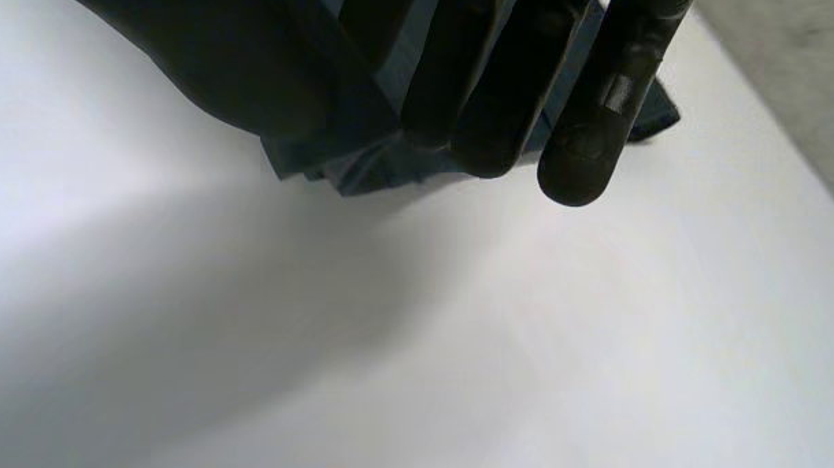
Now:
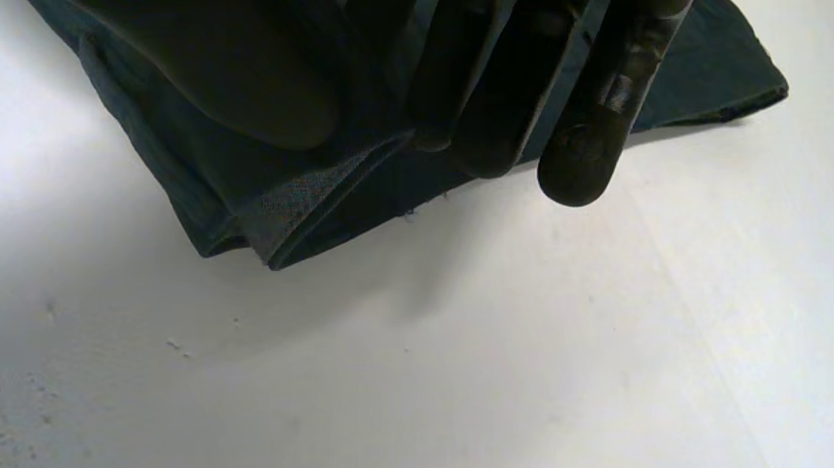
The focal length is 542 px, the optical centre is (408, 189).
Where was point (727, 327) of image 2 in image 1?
[570, 374]
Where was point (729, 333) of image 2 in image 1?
[572, 380]
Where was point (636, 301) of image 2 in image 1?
[472, 363]
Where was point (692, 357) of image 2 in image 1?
[532, 411]
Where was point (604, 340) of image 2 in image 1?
[437, 408]
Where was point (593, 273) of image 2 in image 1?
[426, 340]
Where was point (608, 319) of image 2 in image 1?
[442, 386]
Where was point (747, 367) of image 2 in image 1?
[590, 411]
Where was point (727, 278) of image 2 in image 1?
[571, 324]
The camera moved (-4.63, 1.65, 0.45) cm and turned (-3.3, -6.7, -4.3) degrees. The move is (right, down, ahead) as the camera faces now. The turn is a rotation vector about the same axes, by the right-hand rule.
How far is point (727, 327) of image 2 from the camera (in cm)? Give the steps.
Match in image 1: (570, 374)
Lens distortion: small
Without the rotation = (570, 374) rotated by (3.3, 6.7, 4.3) degrees = (624, 361)
Disparity in x = 624 - 727 = -103 px
Pixels from centre = 624 - 408 = 216 px
Depth = (focal length × move right - pixels from centre × move ahead) / disparity = (542 × (-4.63) - 216 × 0.45) / (-103) = (-2509.46 - 97.2) / (-103) = -2606.66 / (-103) = 25.3 cm
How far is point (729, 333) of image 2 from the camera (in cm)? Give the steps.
Match in image 1: (572, 380)
Lens distortion: small
Without the rotation = (572, 380) rotated by (3.3, 6.7, 4.3) degrees = (626, 367)
Disparity in x = 626 - 729 = -103 px
Pixels from centre = 626 - 408 = 218 px
Depth = (focal length × move right - pixels from centre × move ahead) / disparity = (542 × (-4.63) - 218 × 0.45) / (-103) = (-2509.46 - 98.1) / (-103) = -2607.56 / (-103) = 25.3 cm
